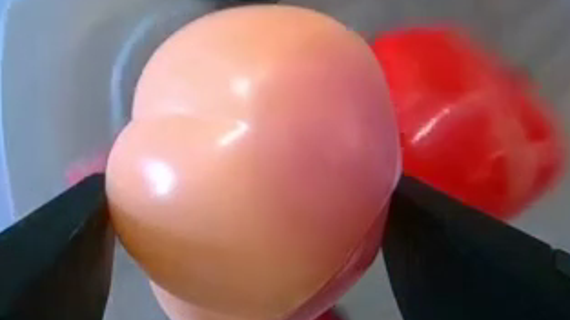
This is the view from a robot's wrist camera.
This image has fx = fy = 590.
* **3D distance between the peach-coloured fruit near [252, 170] and point [15, 115]:** 117mm.
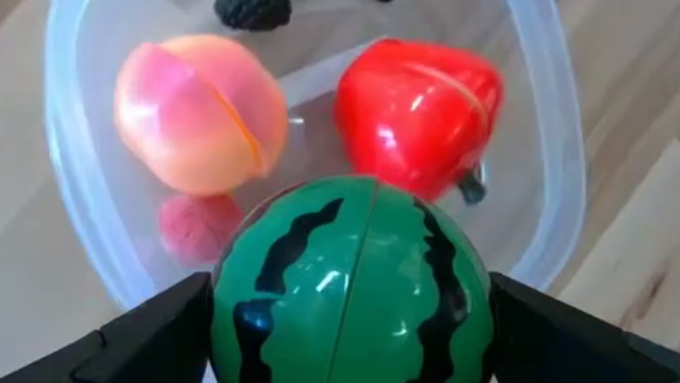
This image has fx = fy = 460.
* **3D distance between point [333, 248] and point [163, 295]:** 36mm.
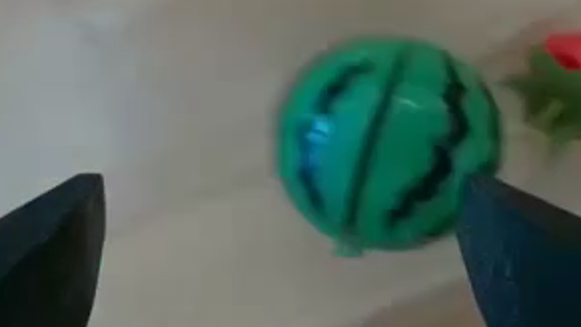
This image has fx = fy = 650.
* **3D distance between the striped green ball near [394, 138] and point [108, 156]:** 109mm.
